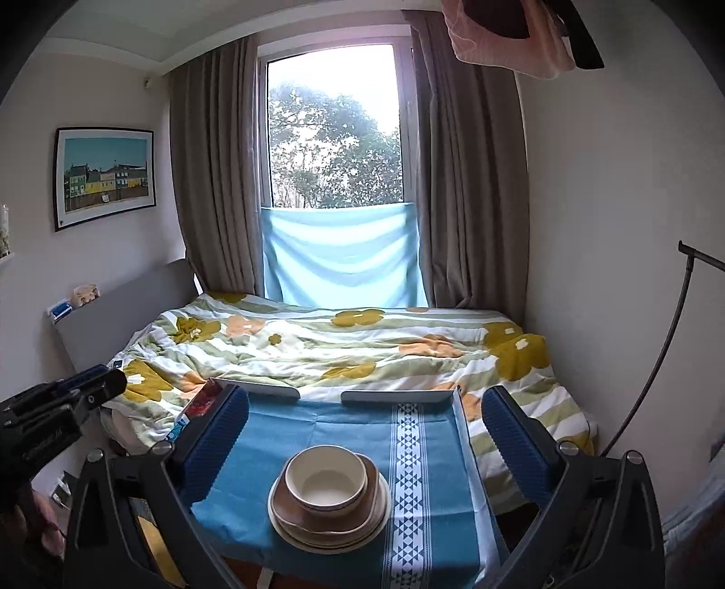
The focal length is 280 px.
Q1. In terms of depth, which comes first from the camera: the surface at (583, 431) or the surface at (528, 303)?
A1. The surface at (583, 431)

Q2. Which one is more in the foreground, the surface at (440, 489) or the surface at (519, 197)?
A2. The surface at (440, 489)

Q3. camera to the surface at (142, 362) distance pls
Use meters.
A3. About 0.92 metres

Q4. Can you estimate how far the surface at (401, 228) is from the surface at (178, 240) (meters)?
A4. About 1.60 metres

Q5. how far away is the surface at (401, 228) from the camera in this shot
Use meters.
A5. About 1.73 metres

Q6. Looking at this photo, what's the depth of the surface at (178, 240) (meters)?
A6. About 1.66 metres

